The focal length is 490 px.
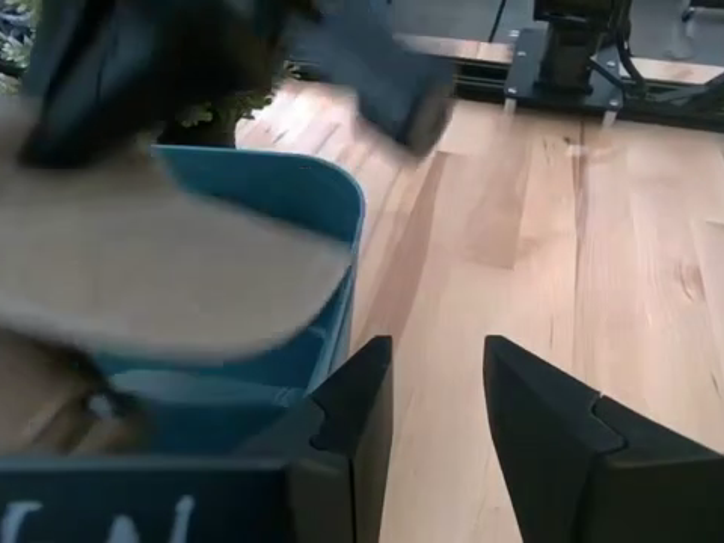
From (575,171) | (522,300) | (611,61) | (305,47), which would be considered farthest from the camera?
(611,61)

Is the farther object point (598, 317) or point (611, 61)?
point (611, 61)

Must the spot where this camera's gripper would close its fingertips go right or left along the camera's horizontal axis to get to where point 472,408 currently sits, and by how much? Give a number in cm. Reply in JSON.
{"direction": "right", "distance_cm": 5.0}

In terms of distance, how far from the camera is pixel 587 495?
59 millimetres

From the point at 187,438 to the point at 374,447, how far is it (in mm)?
235

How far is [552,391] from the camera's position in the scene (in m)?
0.074

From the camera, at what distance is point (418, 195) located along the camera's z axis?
444mm

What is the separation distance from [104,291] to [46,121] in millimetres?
54

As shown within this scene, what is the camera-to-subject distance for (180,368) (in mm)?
307

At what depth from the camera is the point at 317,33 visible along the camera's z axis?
5.56 inches

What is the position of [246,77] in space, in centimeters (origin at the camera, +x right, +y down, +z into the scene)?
(-3.7, -6.3, 16.1)

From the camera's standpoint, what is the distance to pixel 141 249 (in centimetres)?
15.6

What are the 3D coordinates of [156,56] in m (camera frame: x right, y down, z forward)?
(-0.057, -0.060, 0.140)

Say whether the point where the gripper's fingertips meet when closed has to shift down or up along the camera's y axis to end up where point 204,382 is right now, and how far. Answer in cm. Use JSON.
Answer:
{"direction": "down", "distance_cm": 4.7}

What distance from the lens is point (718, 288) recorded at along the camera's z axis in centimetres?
34.7

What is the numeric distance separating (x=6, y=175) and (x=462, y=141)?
42.7 centimetres

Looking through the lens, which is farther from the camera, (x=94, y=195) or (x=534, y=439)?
(x=94, y=195)

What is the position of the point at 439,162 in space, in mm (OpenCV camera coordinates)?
(78, -108, 481)

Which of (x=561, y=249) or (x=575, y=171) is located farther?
(x=575, y=171)

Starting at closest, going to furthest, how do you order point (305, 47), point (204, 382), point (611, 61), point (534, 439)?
point (534, 439)
point (305, 47)
point (204, 382)
point (611, 61)

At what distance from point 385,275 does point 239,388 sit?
0.445ft

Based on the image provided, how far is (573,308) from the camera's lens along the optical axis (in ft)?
1.120

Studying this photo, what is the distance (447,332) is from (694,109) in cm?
40.5

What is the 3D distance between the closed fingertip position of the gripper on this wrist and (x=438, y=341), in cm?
22.3

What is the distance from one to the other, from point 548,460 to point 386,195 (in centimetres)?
38.9

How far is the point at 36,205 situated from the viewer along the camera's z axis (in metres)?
0.150

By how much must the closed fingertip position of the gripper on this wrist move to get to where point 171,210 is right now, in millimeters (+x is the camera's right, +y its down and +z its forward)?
(-83, -41, 63)
